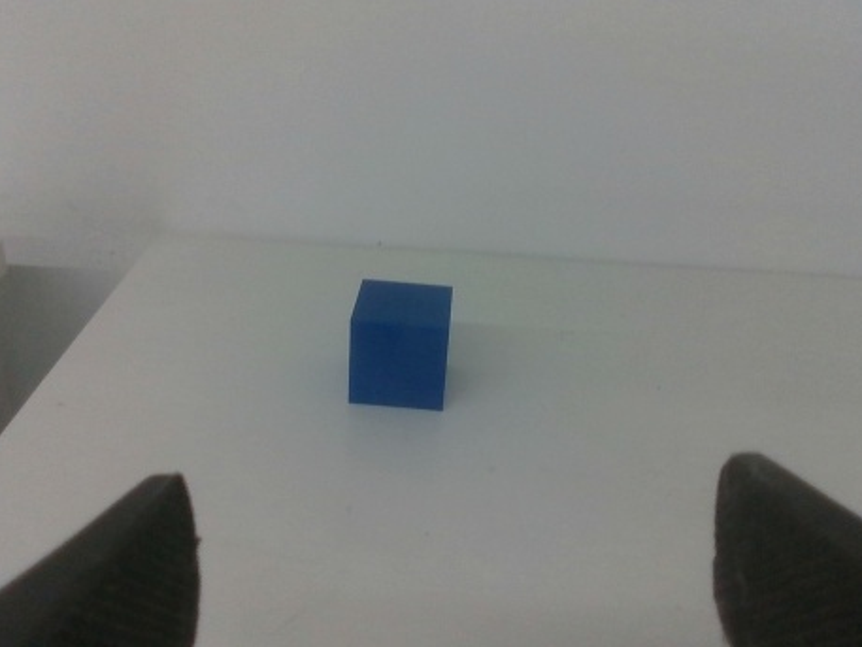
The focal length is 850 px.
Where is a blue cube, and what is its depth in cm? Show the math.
Pixel: (400, 346)
Endpoints: (393, 405), (403, 281)
Span in the image = sqrt((403 - 393)**2 + (405 - 281)**2) = 124 px
Actual span ~ 6.8 cm
Depth = focal length * actual span / span in the image = 850 * 6.8 / 124 = 46.6 cm
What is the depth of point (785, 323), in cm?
57.7
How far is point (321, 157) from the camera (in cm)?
61.6
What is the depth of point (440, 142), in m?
0.61
